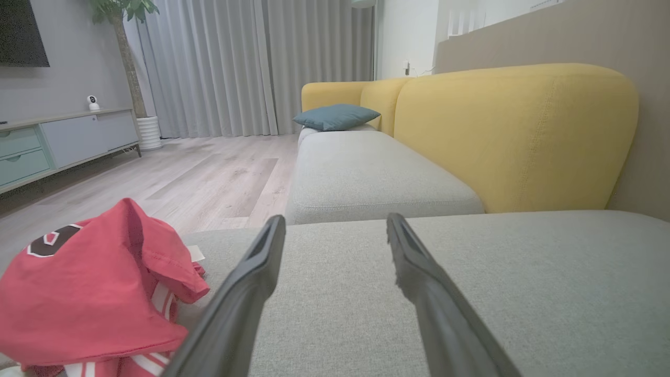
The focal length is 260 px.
Question: Calculate the distance from the garment @ x=89, y=293 to the point at x=606, y=69.
A. 102 cm B. 51 cm C. 72 cm D. 36 cm
Answer: A.

Question: ok so the garment @ x=89, y=293 and the point at x=219, y=40, which one is further away from the camera in this shot
A. the garment @ x=89, y=293 B. the point at x=219, y=40
Answer: B.

Question: Which object has the greater depth, the point at x=606, y=69 or the point at x=184, y=169?
A. the point at x=184, y=169 B. the point at x=606, y=69
Answer: A.

Question: If I'm looking through this camera, how far away is the point at x=403, y=30?
A. 226 cm B. 103 cm C. 152 cm
Answer: A.

Question: Which one is more distant from the lens: the point at x=283, y=111 or the point at x=349, y=242?
A. the point at x=283, y=111 B. the point at x=349, y=242
Answer: A.

